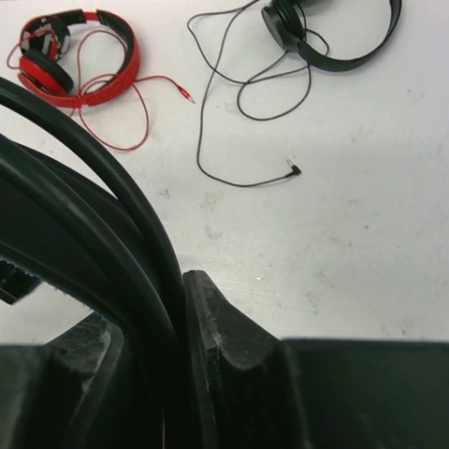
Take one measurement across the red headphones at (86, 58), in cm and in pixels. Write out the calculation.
True size ≈ 18.1 cm
Edge pixels: (20, 58), (139, 58)
Apparent size = 139 - 20 = 119 px
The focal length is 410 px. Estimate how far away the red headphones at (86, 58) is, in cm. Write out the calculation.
Depth = focal length * true size / apparent size = 410 * 18.1 / 119 = 62.4 cm
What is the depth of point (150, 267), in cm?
10.6
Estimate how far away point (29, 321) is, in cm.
59.6
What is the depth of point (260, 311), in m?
0.516
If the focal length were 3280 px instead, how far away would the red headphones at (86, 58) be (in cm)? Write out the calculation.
Depth = focal length * true size / apparent size = 3280 * 18.1 / 119 = 498.9 cm
